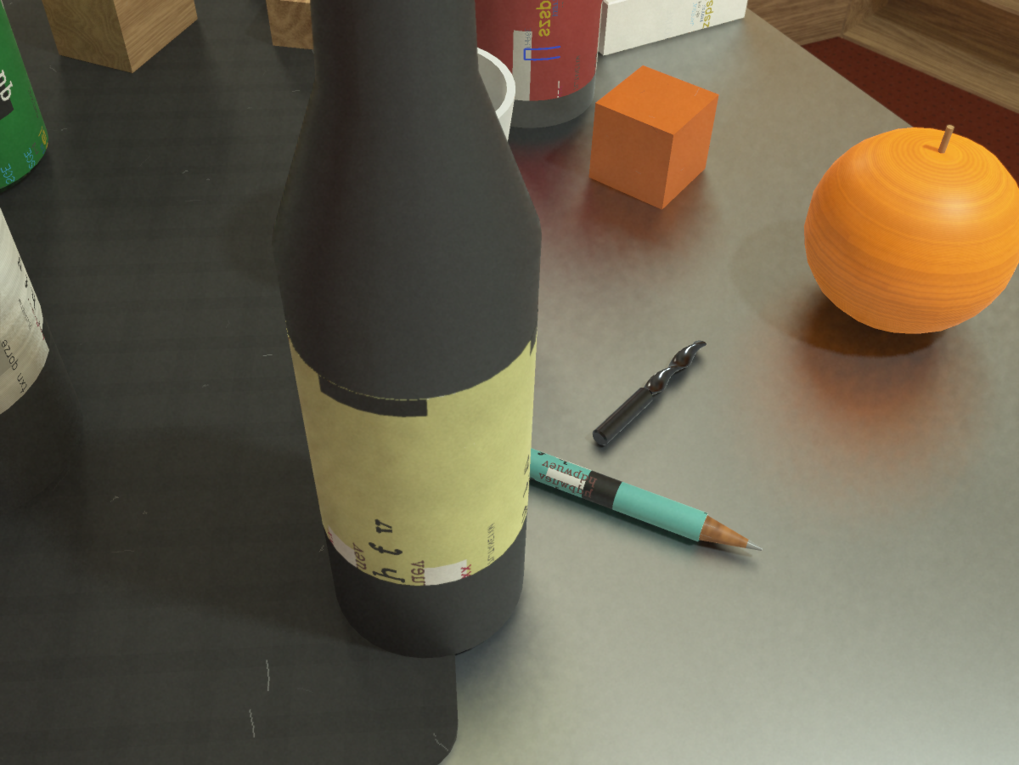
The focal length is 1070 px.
From the camera's point of view, is the cube @ x=651, y=136 more than 110 centimetres away? (Y/N) N
From the camera's point of view, is the pen @ x=633, y=501 more than 45 centimetres away? (Y/N) N
From the camera's point of view, is the spot at pixel x=59, y=510 more than 20 centimetres away? (Y/N) Y
From the camera's point of view, is the spot at pixel x=966, y=133 more than 91 centimetres away? (Y/N) Y
